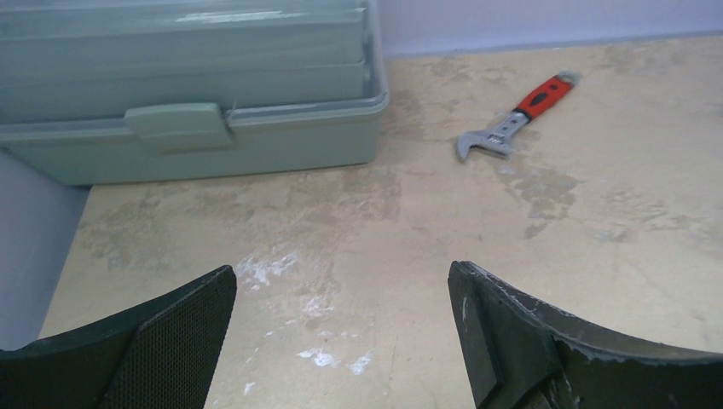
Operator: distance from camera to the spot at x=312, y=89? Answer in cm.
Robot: 36 centimeters
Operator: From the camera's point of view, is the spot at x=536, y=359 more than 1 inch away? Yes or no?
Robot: yes
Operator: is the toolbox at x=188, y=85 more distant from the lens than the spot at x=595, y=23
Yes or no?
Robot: no
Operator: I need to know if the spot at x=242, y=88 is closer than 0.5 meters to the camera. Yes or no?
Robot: yes
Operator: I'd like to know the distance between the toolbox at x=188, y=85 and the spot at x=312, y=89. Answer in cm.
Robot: 12 centimeters
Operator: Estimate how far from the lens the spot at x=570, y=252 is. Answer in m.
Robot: 0.41 meters
